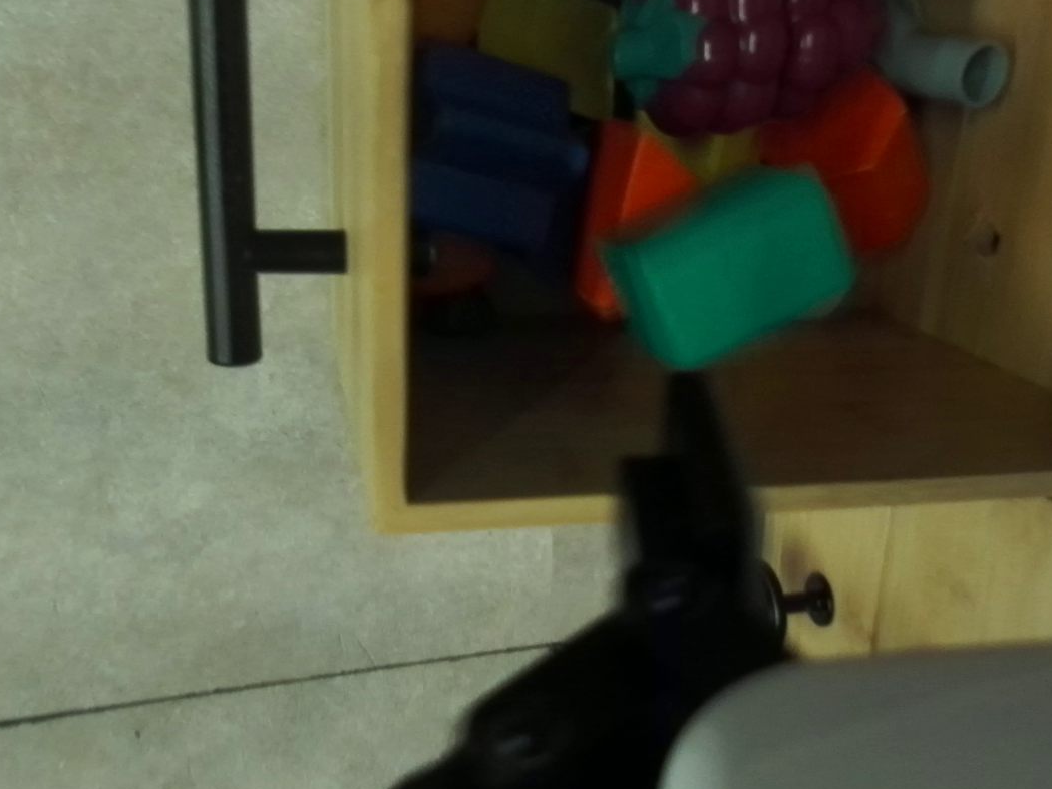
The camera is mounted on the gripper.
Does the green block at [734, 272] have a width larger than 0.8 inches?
Yes.
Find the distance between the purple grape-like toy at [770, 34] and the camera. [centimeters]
25.9
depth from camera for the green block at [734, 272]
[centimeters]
24.7
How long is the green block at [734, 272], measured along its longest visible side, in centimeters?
5.5
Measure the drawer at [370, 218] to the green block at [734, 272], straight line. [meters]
0.099
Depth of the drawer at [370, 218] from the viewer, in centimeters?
18.3
